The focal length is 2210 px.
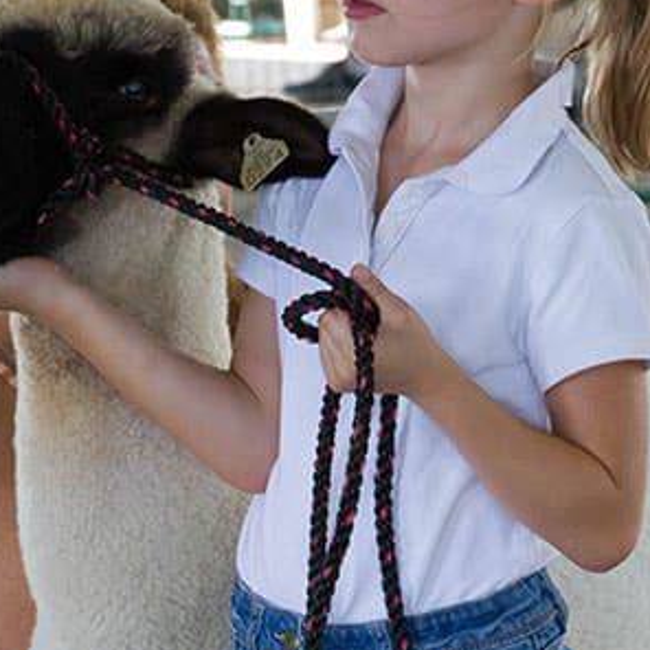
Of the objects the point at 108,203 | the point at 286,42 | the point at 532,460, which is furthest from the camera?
the point at 286,42

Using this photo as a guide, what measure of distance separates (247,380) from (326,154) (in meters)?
0.19

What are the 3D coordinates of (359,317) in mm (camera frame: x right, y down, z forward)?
(23, -5, 1484)

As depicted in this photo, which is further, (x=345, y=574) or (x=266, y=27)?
(x=266, y=27)

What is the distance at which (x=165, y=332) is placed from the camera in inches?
75.1

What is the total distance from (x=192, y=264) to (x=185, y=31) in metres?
0.20

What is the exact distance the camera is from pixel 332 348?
4.96 ft

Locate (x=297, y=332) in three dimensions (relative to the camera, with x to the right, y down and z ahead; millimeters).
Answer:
(-19, 5, 1534)

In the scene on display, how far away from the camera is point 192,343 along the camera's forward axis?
1.93 m

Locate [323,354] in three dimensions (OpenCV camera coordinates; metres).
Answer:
(0.00, 0.02, 1.52)

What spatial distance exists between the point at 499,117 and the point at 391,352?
0.93ft

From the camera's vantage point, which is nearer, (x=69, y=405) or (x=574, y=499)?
(x=574, y=499)

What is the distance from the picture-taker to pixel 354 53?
5.54 ft

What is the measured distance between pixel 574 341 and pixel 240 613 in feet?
1.19

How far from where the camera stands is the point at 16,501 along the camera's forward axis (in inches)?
81.0

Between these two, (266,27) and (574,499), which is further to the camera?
(266,27)

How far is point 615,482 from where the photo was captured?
157 centimetres

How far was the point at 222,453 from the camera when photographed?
174 centimetres

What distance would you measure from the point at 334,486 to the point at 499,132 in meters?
0.29

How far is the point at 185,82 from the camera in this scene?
183 cm

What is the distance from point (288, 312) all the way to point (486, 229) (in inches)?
7.3

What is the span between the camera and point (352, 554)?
65.0 inches

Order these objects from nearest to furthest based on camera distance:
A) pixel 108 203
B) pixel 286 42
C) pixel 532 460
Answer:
pixel 532 460, pixel 108 203, pixel 286 42
